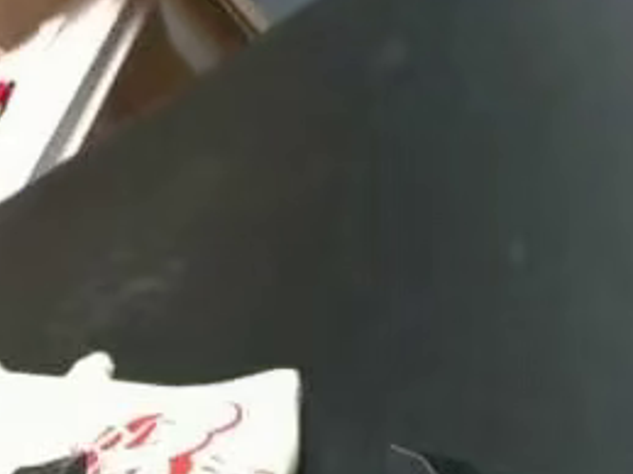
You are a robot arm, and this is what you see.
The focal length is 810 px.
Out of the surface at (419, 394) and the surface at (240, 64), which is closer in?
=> surface at (419, 394)
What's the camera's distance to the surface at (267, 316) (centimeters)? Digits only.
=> 34.1
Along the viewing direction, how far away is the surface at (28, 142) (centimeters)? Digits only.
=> 84.7
